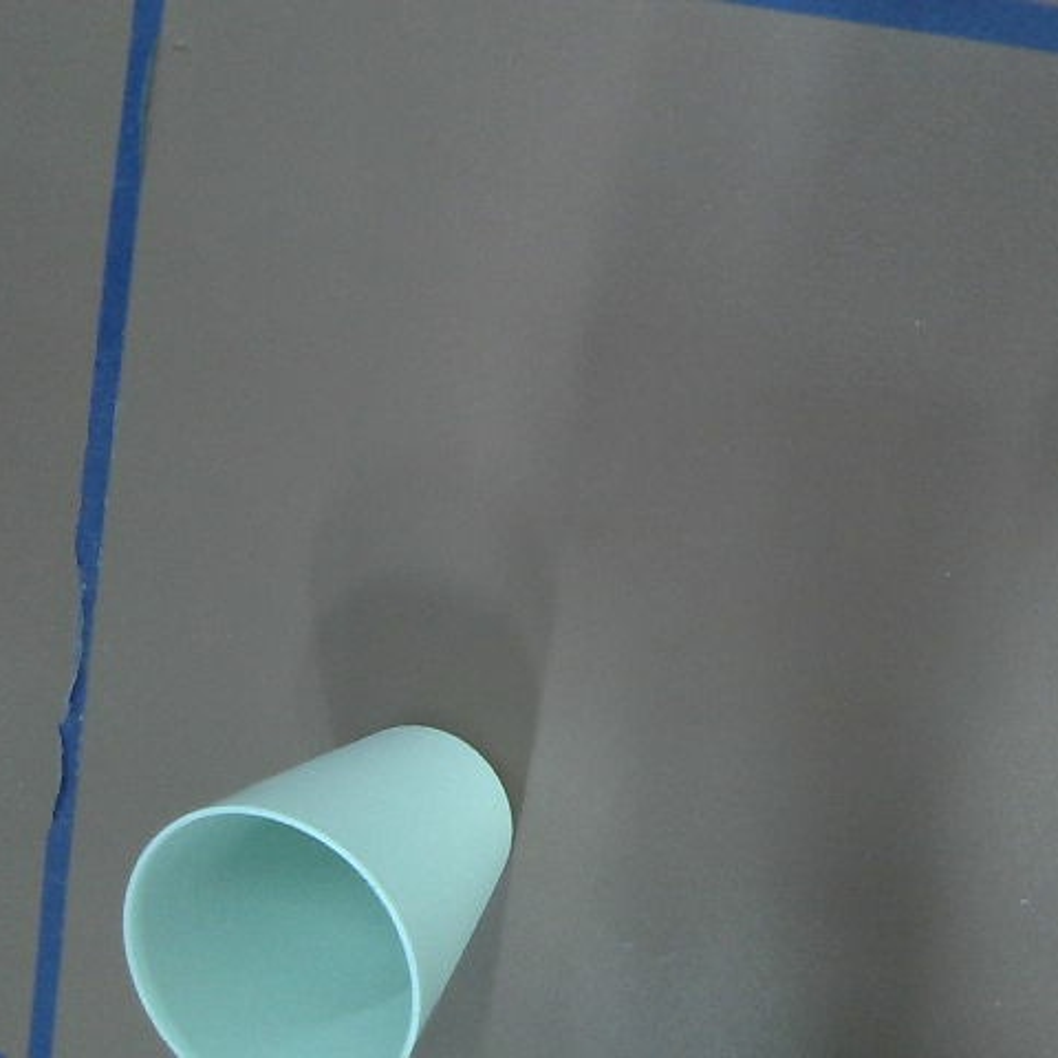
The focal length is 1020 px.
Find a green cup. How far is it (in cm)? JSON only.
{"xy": [300, 915], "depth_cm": 27.9}
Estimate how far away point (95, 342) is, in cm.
31.3
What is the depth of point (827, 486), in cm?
26.6
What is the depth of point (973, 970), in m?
0.276
